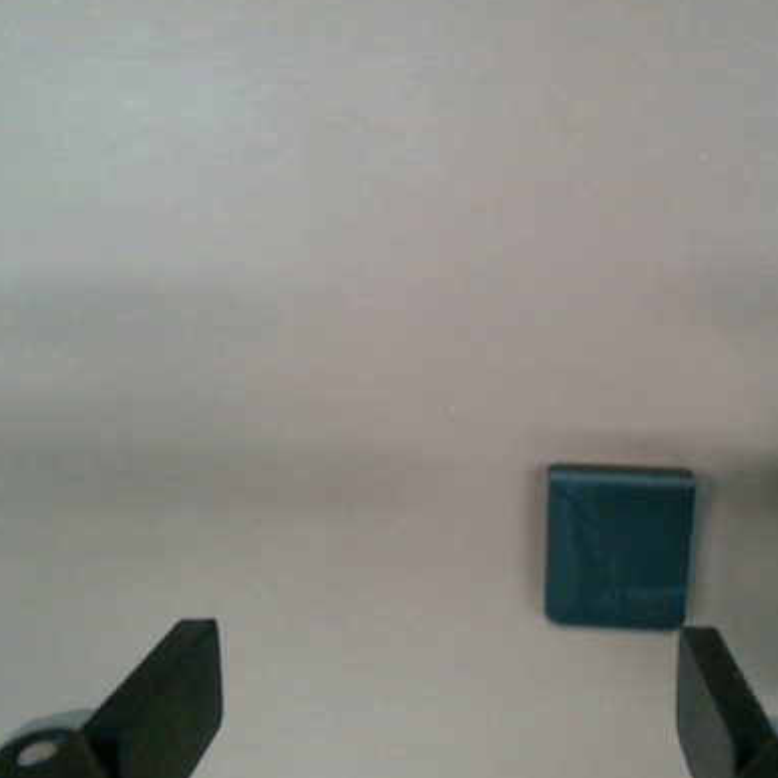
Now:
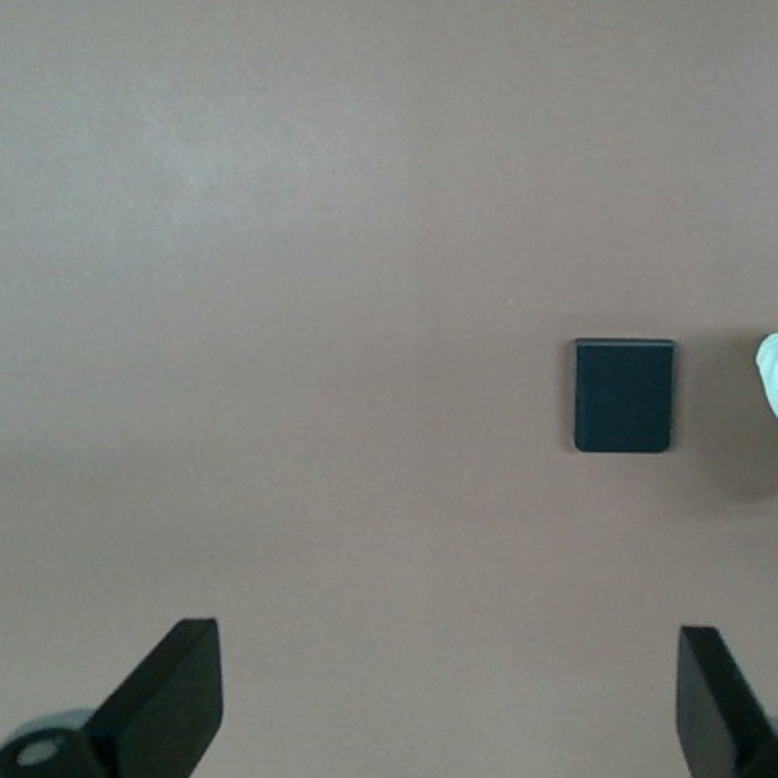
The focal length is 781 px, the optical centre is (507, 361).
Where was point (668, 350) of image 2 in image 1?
[687, 491]
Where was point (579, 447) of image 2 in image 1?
[553, 617]
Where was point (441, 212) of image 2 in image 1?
[346, 273]
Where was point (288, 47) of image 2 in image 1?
[104, 12]
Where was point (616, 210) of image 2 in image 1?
[614, 276]
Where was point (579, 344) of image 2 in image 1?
[555, 475]
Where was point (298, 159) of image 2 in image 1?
[131, 189]
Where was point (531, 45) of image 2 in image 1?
[483, 11]
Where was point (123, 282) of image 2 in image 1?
out of view
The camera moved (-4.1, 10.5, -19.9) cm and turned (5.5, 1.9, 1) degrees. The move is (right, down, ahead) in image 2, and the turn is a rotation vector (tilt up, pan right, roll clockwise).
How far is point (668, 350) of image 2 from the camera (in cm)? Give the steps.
In image 1: (687, 491)
Lens distortion: small
With the camera's turn undone = (687, 491) rotated by (-5.5, -1.9, -1) degrees = (666, 565)
Parallax in y = 565 − 350 = 215 px
Pixels from centre = 565 − 361 = 204 px
Depth = (focal length × move down − pixels from centre × move ahead) / parallax = (781 × 10.5 − 204 × (-19.9)) / 215 = (8200.5 − (-4059.6)) / 215 = 12260.1 / 215 = 57.0 cm
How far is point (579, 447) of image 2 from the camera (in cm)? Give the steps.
In image 1: (553, 617)
Lens distortion: small
With the camera's turn undone = (553, 617) rotated by (-5.5, -1.9, -1) degrees = (534, 702)
Parallax in y = 702 − 447 = 255 px
Pixels from centre = 702 − 361 = 341 px
Depth = (focal length × move down − pixels from centre × move ahead) / parallax = (781 × 10.5 − 341 × (-19.9)) / 255 = (8200.5 − (-6785.9)) / 255 = 14986.4 / 255 = 58.8 cm
